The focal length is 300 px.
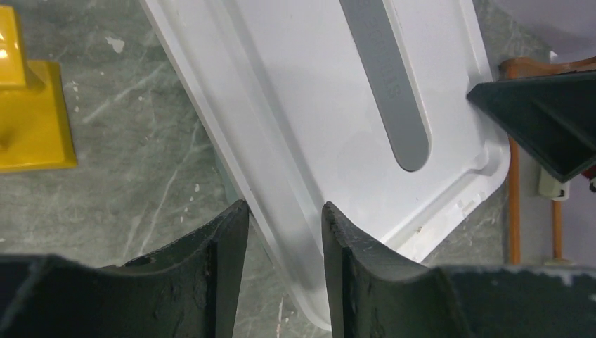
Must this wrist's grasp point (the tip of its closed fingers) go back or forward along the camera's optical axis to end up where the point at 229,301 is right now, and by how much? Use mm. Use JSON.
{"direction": "back", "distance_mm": 38}

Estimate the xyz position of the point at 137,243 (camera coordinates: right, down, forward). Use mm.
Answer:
(-133, 61, 252)

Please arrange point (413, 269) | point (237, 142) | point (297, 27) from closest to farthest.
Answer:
point (413, 269), point (237, 142), point (297, 27)

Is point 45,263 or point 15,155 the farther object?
point 15,155

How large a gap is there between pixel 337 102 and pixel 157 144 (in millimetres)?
172

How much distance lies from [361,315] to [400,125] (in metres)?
0.149

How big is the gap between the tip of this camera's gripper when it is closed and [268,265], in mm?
181

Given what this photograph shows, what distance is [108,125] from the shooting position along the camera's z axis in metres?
0.243

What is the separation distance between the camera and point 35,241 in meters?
0.219

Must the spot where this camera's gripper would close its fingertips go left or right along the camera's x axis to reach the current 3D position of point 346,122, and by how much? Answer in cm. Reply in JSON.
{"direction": "right", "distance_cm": 3.4}

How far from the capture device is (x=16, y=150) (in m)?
0.204

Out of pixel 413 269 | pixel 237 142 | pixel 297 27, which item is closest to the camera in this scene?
pixel 413 269

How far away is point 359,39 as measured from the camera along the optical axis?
0.175m

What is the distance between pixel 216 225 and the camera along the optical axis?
10.9cm

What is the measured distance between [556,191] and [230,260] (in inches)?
26.85

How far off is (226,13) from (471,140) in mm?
193

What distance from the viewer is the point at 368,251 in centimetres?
8.7

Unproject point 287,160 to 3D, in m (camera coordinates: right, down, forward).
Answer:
(-0.005, -0.005, 0.152)

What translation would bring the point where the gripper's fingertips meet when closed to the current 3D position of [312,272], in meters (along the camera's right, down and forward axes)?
(0.014, 0.034, 0.004)

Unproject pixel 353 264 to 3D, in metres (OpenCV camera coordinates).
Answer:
(0.014, 0.023, 0.076)

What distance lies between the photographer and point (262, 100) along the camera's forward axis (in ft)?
0.474

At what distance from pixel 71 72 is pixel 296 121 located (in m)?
0.197

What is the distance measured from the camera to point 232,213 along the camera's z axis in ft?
0.409

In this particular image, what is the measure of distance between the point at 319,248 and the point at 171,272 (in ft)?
0.329

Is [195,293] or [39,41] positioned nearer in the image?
[195,293]

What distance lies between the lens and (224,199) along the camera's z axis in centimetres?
28.9
